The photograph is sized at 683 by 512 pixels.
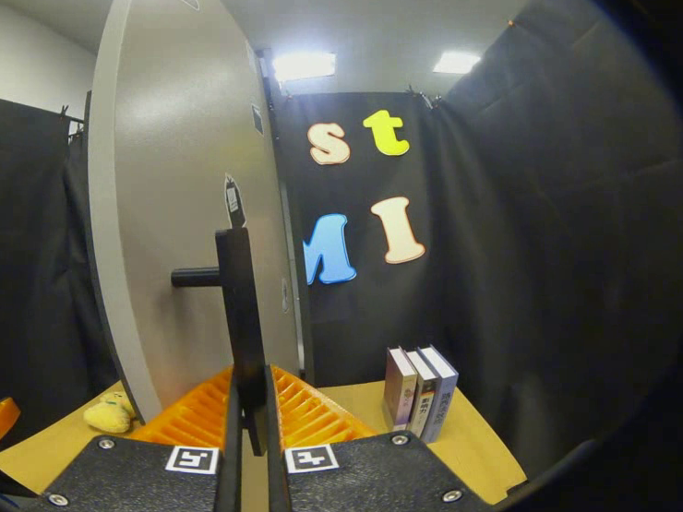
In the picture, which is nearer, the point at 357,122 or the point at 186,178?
the point at 186,178

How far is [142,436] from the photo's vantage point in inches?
2.58

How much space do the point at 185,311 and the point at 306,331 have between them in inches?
13.27

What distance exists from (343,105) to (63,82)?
1.887 metres

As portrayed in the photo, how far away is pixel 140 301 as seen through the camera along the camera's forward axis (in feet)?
0.304

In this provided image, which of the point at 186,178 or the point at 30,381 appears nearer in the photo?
the point at 186,178

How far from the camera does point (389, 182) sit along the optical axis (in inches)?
48.82

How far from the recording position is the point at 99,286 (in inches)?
3.29

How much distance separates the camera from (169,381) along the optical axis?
101mm

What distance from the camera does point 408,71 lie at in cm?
269.4

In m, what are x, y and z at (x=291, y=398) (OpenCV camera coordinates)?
(-0.017, 0.071, 0.114)

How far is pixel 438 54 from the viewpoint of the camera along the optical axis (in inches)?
92.68

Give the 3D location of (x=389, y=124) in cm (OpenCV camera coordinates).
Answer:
(26.8, -69.4, 129.0)

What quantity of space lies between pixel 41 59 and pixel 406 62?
3311 millimetres

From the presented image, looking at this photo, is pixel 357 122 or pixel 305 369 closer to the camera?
pixel 305 369

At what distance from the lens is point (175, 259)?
0.121 meters

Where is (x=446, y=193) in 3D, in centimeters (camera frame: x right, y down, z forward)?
(46.5, -28.6, 120.2)

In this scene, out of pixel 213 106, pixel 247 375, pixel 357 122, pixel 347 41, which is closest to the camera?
pixel 247 375

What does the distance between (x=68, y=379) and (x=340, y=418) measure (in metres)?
1.272

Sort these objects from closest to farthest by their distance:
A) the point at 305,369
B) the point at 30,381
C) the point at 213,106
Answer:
the point at 213,106, the point at 305,369, the point at 30,381

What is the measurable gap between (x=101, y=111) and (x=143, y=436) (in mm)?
145

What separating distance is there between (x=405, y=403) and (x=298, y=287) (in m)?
0.397

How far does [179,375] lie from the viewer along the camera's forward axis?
109mm
